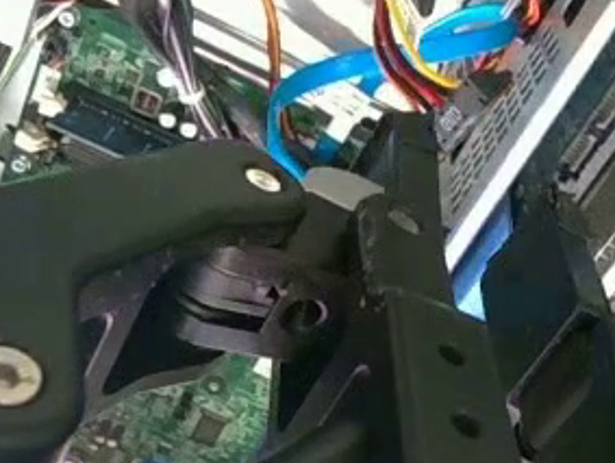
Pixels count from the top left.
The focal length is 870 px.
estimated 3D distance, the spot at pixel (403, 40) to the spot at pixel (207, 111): 9.8 centimetres.
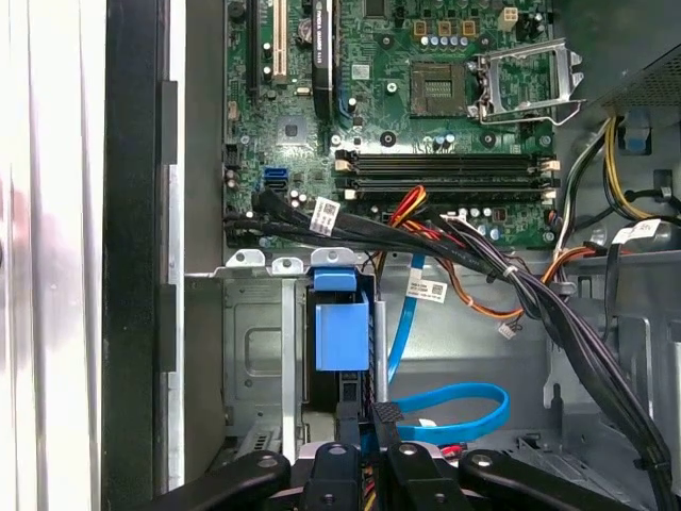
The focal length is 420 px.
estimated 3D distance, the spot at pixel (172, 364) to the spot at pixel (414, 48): 28.3 centimetres.
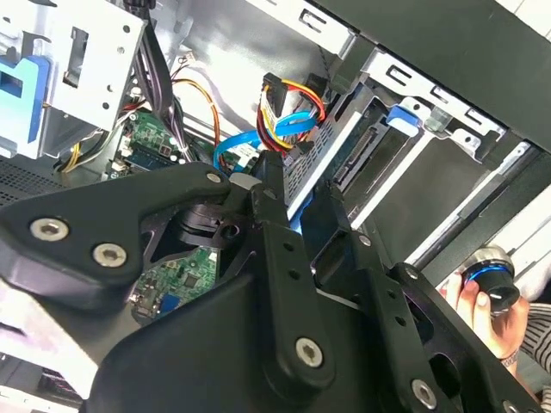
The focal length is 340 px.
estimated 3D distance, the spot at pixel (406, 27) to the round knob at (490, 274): 36.8 centimetres.
